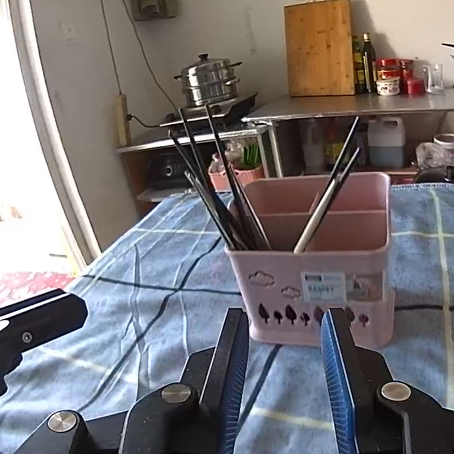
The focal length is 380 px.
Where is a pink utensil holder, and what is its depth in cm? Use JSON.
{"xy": [289, 291], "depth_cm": 34.5}
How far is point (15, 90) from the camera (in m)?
1.22
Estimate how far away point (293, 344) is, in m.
0.37
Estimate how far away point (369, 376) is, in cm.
8.8
